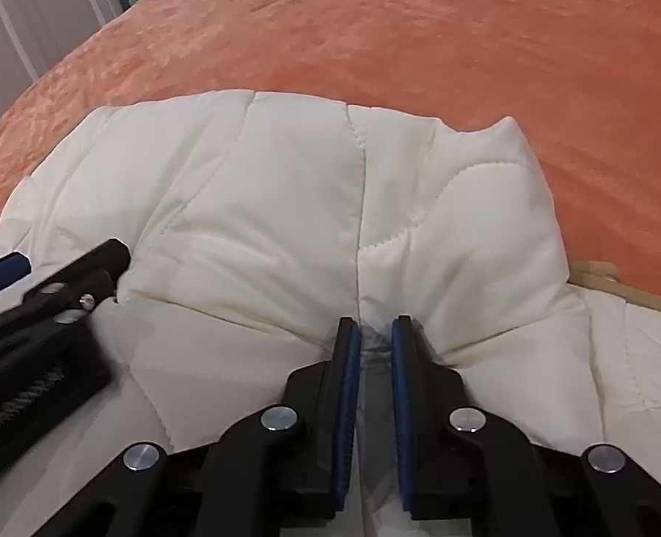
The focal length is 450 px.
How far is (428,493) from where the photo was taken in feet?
0.212

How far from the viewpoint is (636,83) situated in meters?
0.207

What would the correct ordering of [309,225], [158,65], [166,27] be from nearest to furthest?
[309,225] < [158,65] < [166,27]

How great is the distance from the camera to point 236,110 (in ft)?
0.473

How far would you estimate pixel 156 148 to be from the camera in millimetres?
156

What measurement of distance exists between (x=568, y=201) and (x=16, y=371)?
7.87 inches

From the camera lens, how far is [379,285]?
0.120 m

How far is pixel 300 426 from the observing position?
3.04 inches

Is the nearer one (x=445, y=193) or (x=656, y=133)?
(x=445, y=193)

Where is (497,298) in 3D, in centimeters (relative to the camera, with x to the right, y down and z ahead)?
(3.9, 0.8, 10.2)

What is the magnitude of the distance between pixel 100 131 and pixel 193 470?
0.565 ft

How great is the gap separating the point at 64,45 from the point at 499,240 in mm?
1567

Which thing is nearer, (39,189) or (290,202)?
(290,202)

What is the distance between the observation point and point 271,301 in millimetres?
122

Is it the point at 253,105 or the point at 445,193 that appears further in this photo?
the point at 253,105

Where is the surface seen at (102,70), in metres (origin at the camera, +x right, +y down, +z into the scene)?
(-0.290, -0.234, 0.472)

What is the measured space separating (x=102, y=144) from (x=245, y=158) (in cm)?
9.0

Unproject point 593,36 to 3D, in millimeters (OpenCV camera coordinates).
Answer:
(187, -164, 253)

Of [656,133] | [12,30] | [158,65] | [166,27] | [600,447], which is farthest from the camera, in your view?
[12,30]

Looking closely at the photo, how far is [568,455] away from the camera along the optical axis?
6.7 centimetres

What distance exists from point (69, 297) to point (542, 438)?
127mm

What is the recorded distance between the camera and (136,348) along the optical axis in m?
0.116

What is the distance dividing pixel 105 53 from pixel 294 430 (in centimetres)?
64.1
